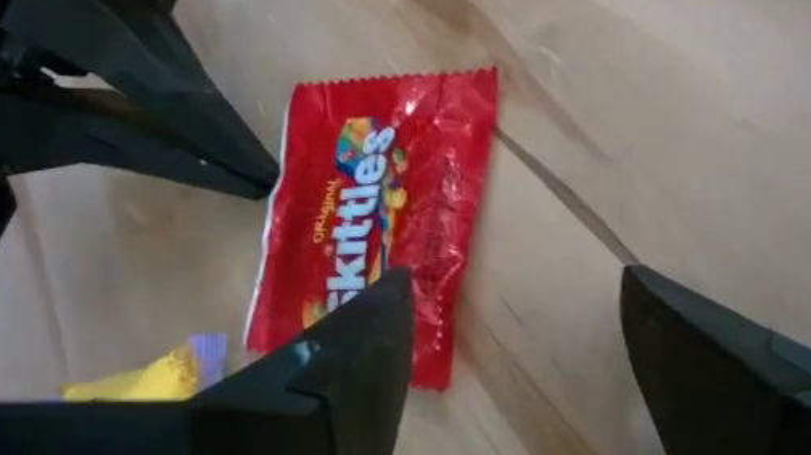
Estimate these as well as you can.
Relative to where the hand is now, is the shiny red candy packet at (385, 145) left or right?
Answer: left
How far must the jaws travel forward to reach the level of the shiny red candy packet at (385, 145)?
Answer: 5 centimetres
